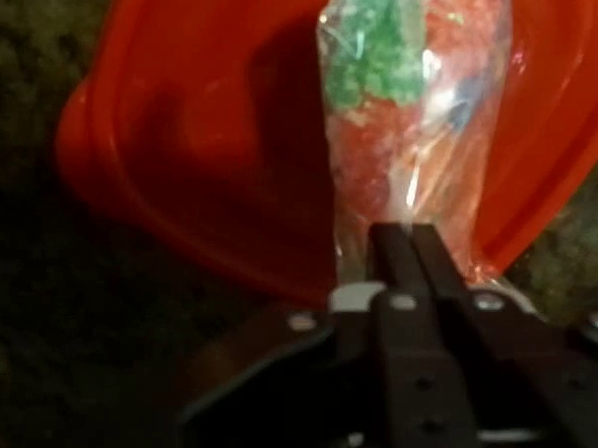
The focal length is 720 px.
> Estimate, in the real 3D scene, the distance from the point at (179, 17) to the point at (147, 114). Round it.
I get 3 cm.
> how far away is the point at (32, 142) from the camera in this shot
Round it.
That's 21 cm.
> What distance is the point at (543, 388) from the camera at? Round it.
Looks like 10 cm.
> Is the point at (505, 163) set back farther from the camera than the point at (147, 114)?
Yes.
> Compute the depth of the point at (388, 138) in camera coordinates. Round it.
Estimated at 17 cm.
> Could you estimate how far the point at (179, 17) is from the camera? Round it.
Close to 19 cm.
